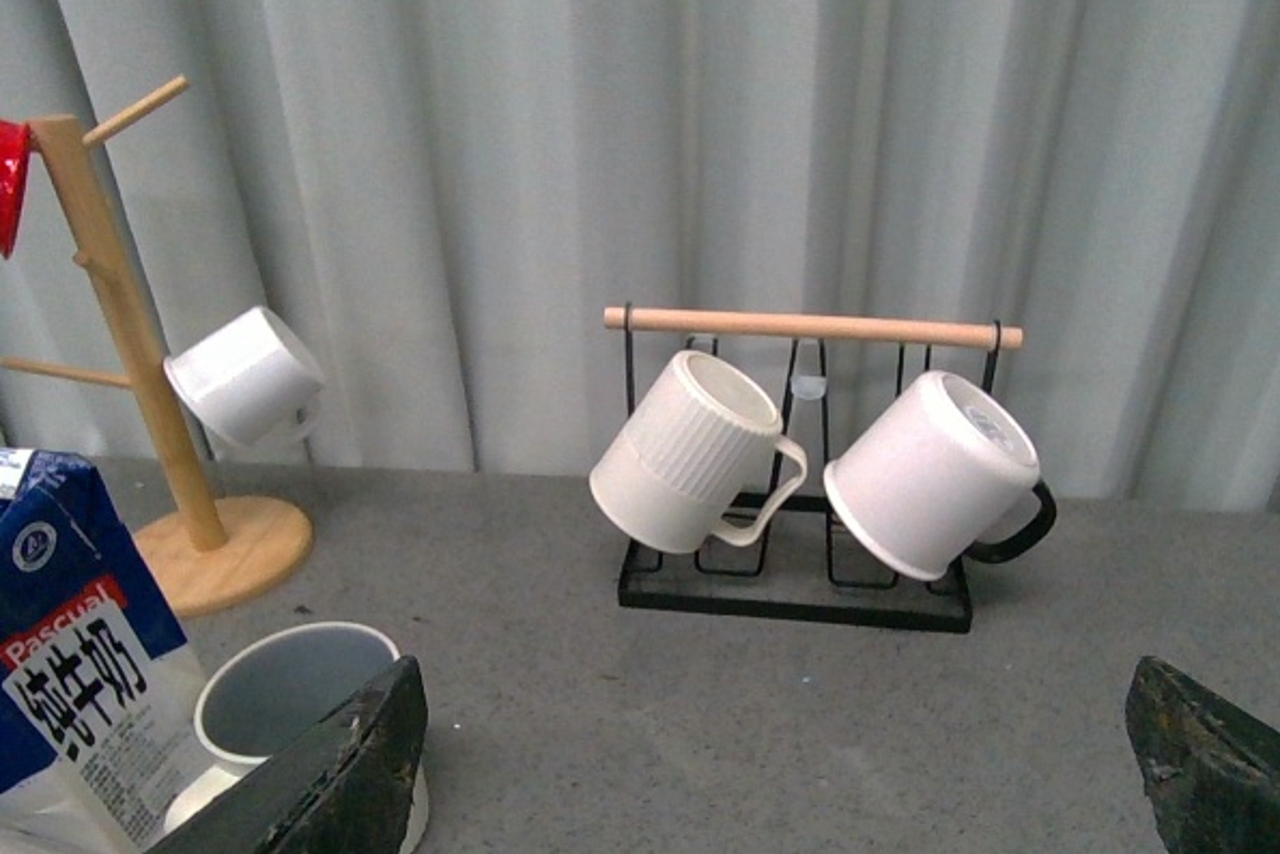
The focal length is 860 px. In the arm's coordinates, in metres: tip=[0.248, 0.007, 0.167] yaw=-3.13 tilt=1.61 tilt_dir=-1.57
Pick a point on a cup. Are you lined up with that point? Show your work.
Cup: pixel (282, 704)
Going straight down, the gripper lands: below the image
Error right in the image ~ -0.198 m
Error up in the image ~ 0.219 m
Image right, in the arm's axes = (cos(yaw), sin(yaw)) = (cos(-3.13), sin(-3.13)) = (-1.000, -0.012)
Image up, in the arm's axes = (-sin(yaw), cos(yaw)) = (0.012, -1.000)
Move = error right * image right + error up * image up = -0.198 * (-1.000, -0.012) + 0.219 * (0.012, -1.000) = (0.201, -0.217) m
Target = tip + move = (0.248, 0.007) + (0.201, -0.217) = (0.449, -0.210) m
Distance to move = sqrt(0.201**2 + (-0.217)**2) = 0.296 m
Lined up (within 0.02 m)? 0.296 >= 0.02, so no
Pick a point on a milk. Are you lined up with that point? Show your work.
Milk: pixel (76, 674)
Going straight down, the gripper lands: below the image
Error right in the image ~ -0.232 m
Error up in the image ~ 0.161 m
Image right, in the arm's axes = (cos(yaw), sin(yaw)) = (cos(-3.13), sin(-3.13)) = (-1.000, -0.012)
Image up, in the arm's axes = (-sin(yaw), cos(yaw)) = (0.012, -1.000)
Move = error right * image right + error up * image up = -0.232 * (-1.000, -0.012) + 0.161 * (0.012, -1.000) = (0.234, -0.158) m
Target = tip + move = (0.248, 0.007) + (0.234, -0.158) = (0.482, -0.151) m
Distance to move = sqrt(0.234**2 + (-0.158)**2) = 0.282 m
Lined up (within 0.02 m)? 0.282 >= 0.02, so no
